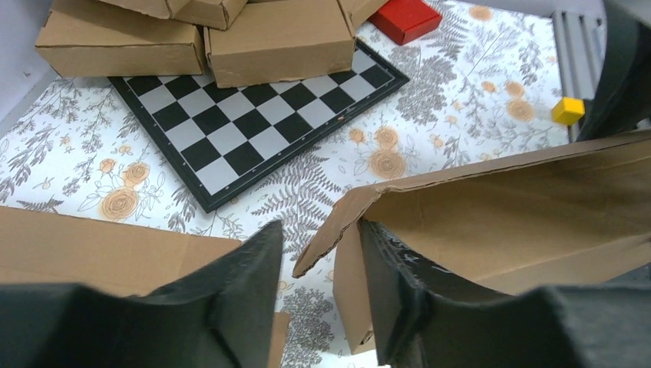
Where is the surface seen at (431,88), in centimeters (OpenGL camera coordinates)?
(14.9, 14.2, -47.3)

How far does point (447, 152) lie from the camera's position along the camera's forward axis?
42.2 centimetres

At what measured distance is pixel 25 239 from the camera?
0.326 metres

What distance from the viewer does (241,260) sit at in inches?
3.74

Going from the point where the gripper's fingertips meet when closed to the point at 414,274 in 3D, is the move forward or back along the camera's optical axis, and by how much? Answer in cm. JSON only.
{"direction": "back", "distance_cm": 6.5}

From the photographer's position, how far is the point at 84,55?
0.389m

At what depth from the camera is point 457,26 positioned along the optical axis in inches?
21.33

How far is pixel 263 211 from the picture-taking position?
0.370 m

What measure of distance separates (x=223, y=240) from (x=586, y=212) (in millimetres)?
284

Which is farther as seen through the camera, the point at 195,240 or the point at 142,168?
the point at 142,168

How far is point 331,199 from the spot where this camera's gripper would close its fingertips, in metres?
0.232

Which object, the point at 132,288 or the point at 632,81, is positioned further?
the point at 132,288

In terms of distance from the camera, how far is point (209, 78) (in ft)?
1.415

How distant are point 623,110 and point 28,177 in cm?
54.2

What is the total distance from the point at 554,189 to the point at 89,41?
48.4 centimetres

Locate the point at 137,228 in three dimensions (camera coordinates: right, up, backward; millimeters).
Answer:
(-192, -42, -332)

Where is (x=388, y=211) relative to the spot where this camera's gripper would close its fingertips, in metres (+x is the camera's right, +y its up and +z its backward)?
(0.034, 0.006, -0.023)

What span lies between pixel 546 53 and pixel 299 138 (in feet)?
1.420

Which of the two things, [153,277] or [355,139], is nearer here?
[153,277]

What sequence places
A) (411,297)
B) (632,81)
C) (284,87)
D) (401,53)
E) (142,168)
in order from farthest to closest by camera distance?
1. (401,53)
2. (284,87)
3. (142,168)
4. (632,81)
5. (411,297)

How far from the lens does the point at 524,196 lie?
0.575 ft

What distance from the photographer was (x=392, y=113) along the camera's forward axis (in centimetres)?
44.7

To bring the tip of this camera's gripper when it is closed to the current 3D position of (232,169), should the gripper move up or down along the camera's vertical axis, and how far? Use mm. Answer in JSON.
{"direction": "up", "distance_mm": 39}

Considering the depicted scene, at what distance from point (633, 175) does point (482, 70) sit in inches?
14.27

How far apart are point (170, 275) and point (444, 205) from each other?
0.267 meters

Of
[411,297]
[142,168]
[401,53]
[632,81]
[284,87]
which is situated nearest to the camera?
[411,297]

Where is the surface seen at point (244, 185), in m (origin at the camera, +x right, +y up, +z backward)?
(-0.091, 0.002, -0.362)
